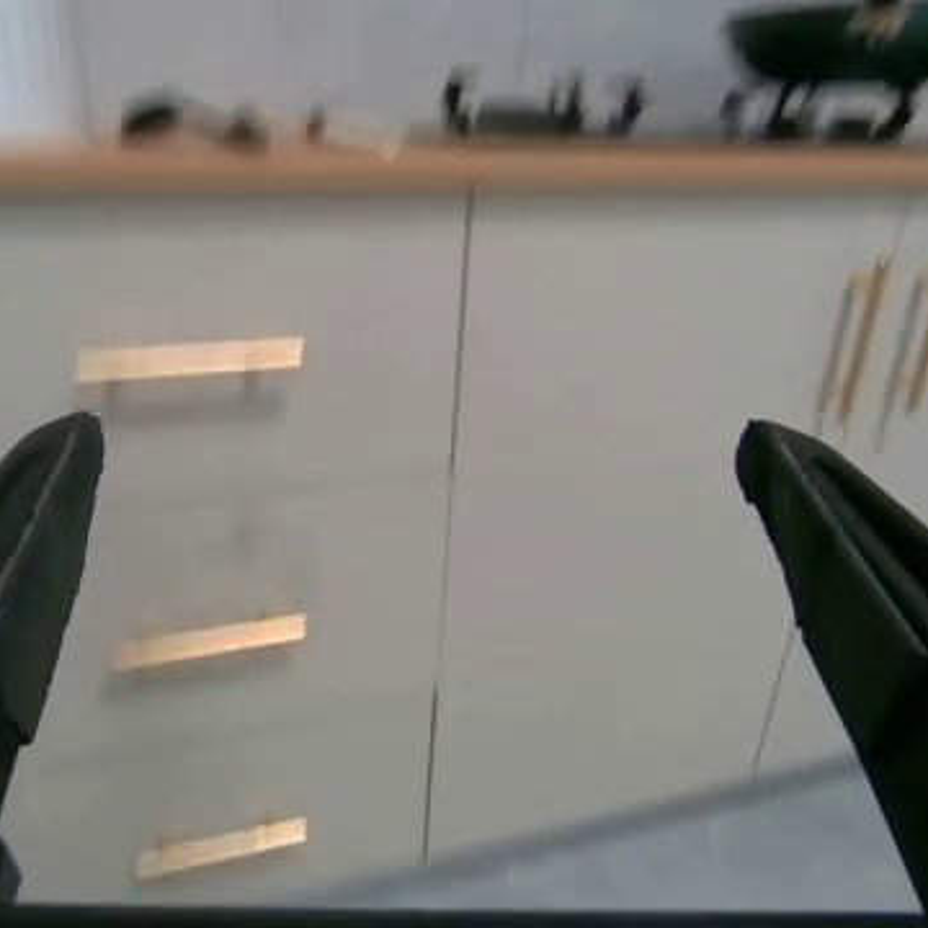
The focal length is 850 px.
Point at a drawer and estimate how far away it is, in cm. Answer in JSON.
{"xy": [3, 287], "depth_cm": 54.7}
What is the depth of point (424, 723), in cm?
81.8
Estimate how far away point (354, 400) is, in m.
0.660
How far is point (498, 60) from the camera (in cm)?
112.4
